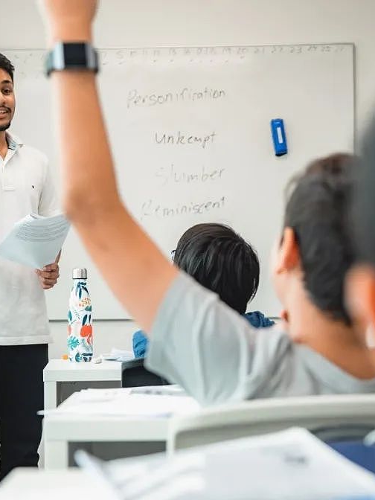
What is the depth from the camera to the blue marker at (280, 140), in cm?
423.8
